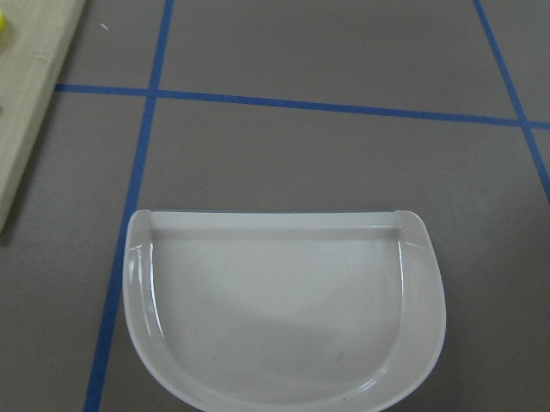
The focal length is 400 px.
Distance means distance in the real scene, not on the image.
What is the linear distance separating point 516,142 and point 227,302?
0.343 m

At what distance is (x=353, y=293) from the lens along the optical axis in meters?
0.320

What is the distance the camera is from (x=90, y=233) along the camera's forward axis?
32.4 centimetres

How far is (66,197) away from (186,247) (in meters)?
0.113

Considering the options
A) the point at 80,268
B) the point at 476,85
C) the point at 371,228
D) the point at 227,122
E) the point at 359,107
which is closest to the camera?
the point at 80,268

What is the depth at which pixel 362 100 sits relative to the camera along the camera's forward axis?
424 millimetres

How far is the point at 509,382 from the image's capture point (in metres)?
0.303

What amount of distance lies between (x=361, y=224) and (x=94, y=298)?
0.733 feet

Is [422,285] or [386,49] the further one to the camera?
[386,49]

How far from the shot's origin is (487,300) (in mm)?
332

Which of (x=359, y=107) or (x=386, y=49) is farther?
(x=386, y=49)

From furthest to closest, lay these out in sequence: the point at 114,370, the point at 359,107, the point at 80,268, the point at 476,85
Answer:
1. the point at 476,85
2. the point at 359,107
3. the point at 80,268
4. the point at 114,370

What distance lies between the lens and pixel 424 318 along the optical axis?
31.6 cm

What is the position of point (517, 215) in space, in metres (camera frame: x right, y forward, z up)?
(0.228, 0.376, -0.006)

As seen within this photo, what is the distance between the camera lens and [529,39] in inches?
19.89

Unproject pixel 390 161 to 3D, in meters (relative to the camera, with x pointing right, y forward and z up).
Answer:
(0.112, 0.390, 0.045)

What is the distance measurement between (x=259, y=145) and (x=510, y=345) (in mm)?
271

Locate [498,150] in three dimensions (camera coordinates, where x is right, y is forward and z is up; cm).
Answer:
(23.0, 41.1, 6.0)

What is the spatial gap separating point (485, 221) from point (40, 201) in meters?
0.391

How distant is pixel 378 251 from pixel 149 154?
0.729 ft

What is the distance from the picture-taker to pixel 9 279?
300mm

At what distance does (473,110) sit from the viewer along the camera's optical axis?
0.435 metres

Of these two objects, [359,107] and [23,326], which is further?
[359,107]
